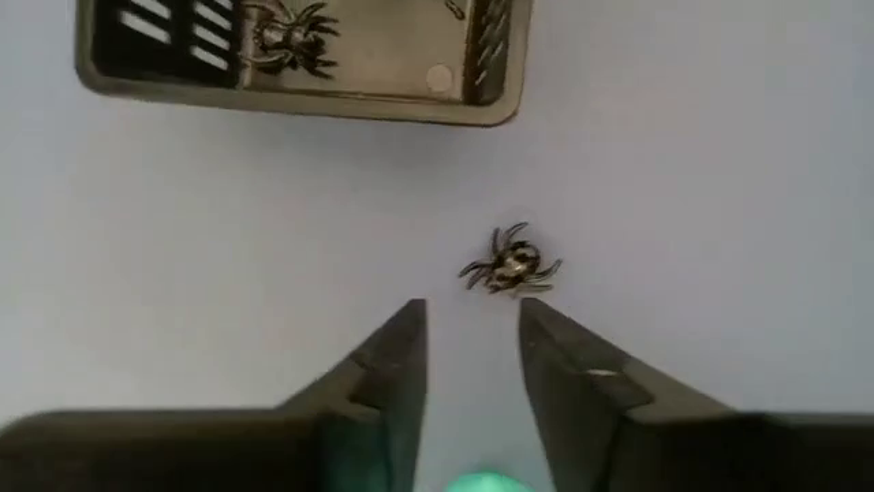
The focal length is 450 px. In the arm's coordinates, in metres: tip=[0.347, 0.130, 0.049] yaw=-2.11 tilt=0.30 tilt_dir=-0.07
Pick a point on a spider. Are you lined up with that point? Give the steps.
Spider: pixel (510, 263)
Where the gripper would land: (484, 283)
Error right in the picture ≈ 0.009 m
Error up in the picture ≈ 0.008 m
Picture right, in the arm's axes = (cos(yaw), sin(yaw)) = (cos(-2.11), sin(-2.11)) = (-0.513, -0.858)
Picture up, in the arm's axes = (-sin(yaw), cos(yaw)) = (0.858, -0.513)
Move = error right × picture right + error up × picture up = 0.009 × (-0.513, -0.858) + 0.008 × (0.858, -0.513) = (0.002, -0.012) m
New position = tip + move = (0.347, 0.130) + (0.002, -0.012) = (0.349, 0.118) m
Distance to move = √(0.002² + (-0.012)²) = 0.012 m
Lined up (within 0.02 m)? 0.012 < 0.02, so yes
